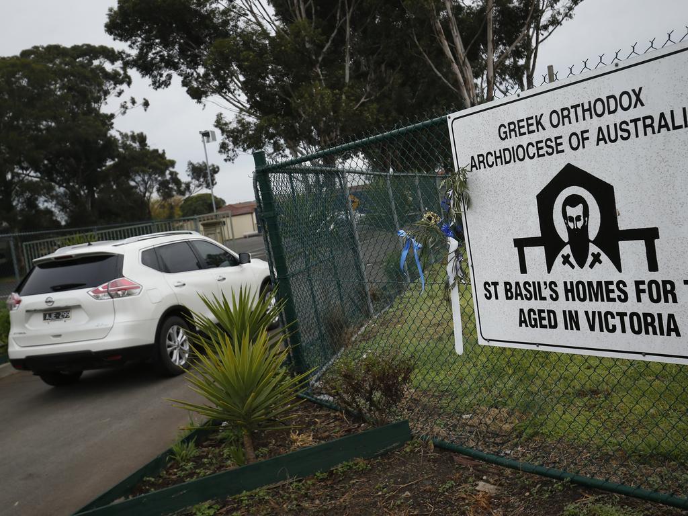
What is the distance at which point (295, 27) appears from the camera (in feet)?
75.8

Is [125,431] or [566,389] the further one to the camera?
[125,431]

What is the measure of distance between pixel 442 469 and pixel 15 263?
42.4ft

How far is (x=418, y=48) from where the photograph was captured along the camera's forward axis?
2428cm

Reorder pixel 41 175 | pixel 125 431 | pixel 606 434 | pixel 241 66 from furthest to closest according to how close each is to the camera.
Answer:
pixel 41 175
pixel 241 66
pixel 125 431
pixel 606 434

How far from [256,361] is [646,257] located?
2578 millimetres

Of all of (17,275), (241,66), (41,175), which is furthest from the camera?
(41,175)

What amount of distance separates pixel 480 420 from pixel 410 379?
552 mm

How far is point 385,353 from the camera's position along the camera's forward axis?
18.4ft

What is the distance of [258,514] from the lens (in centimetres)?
359

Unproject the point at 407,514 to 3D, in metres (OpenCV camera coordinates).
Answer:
(0.34, 1.39, 3.38)

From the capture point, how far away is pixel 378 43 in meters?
25.3

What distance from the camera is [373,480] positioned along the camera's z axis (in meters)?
3.82

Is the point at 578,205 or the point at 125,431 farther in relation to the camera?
the point at 125,431

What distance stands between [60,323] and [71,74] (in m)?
34.4

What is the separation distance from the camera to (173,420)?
591cm

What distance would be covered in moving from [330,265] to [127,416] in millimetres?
2497

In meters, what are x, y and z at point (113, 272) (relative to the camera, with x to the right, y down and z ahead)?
(-2.62, 0.16, 7.10)

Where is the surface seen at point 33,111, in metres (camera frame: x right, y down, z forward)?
(-17.07, -8.07, 34.34)

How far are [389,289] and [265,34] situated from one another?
18.6 meters

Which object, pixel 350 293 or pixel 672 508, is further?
pixel 350 293

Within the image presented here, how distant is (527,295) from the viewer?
3.39m

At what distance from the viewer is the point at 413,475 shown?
3.82 m
